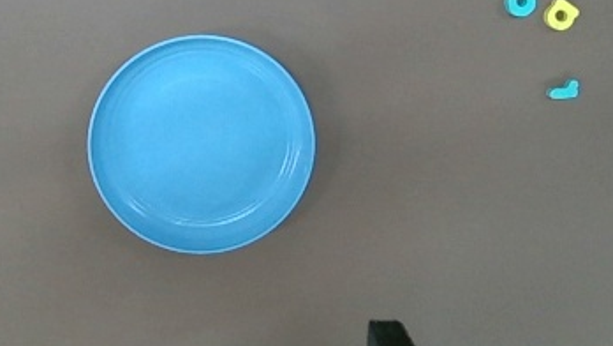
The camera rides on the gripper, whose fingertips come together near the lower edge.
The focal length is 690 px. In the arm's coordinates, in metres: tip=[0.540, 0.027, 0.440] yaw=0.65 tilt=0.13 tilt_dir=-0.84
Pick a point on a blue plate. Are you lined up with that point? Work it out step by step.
Blue plate: pixel (199, 129)
Where the gripper would land: (193, 41)
Gap right in the picture ≈ 0.003 m
Gap up in the picture ≈ -0.082 m
Picture right, in the arm's axes = (cos(yaw), sin(yaw)) = (cos(0.65), sin(0.65)) = (0.796, 0.605)
Picture up, in the arm's axes = (-sin(yaw), cos(yaw)) = (-0.605, 0.796)
Move = gap right · picture right + gap up · picture up = 0.003 · (0.796, 0.605) + (-0.082) · (-0.605, 0.796) = (0.052, -0.063) m
Goal = tip + move = (0.540, 0.027) + (0.052, -0.063) = (0.592, -0.036) m
Length of the move = √(0.052² + (-0.063)²) = 0.082 m
Lined up (within 0.02 m)? 0.082 ≥ 0.02, so no
